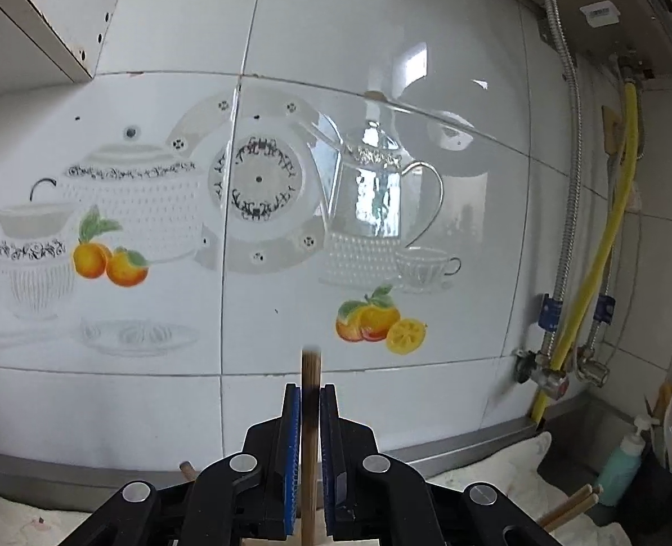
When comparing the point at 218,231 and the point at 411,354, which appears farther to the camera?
the point at 411,354

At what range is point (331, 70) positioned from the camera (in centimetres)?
26.6

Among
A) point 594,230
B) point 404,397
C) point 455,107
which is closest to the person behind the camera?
point 455,107

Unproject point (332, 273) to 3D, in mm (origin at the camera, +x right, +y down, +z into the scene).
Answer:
(-3, 1, 298)

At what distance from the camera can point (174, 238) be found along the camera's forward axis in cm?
24.6

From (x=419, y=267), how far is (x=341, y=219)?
0.093 metres

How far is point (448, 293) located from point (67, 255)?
35.7 cm

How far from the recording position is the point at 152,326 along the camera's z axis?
0.820ft

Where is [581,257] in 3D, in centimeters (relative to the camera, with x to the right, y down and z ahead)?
(37.8, -3.4, 43.6)

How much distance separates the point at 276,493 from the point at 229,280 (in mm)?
218

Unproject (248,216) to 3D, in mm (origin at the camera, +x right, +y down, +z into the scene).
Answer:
(-68, -45, 265)

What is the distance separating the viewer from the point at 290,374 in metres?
0.301

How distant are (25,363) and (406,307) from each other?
368mm

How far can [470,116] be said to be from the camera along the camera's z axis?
32.4cm

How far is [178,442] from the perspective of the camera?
0.272 m

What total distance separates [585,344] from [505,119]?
357mm

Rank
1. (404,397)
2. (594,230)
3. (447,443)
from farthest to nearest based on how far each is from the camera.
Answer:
(594,230)
(447,443)
(404,397)

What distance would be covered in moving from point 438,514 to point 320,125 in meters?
0.277

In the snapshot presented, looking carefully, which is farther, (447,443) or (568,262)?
(447,443)

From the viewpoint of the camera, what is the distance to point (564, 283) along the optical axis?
0.364 metres

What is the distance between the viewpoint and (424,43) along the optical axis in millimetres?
291

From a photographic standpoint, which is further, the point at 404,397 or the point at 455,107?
the point at 404,397

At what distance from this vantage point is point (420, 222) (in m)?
0.321
